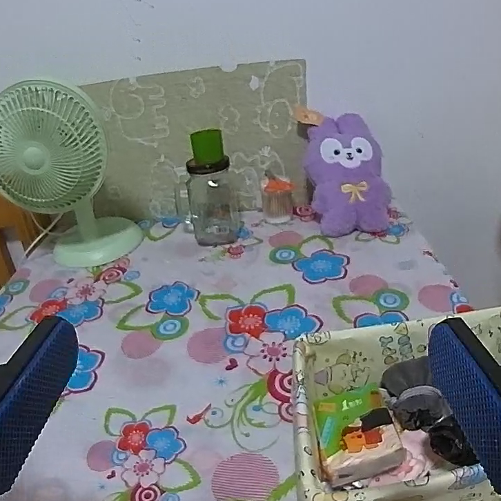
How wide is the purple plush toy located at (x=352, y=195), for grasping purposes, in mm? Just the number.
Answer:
120
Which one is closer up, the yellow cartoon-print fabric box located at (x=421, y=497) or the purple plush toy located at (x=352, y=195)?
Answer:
yellow cartoon-print fabric box
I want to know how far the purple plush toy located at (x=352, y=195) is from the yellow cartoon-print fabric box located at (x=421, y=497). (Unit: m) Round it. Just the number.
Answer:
0.53
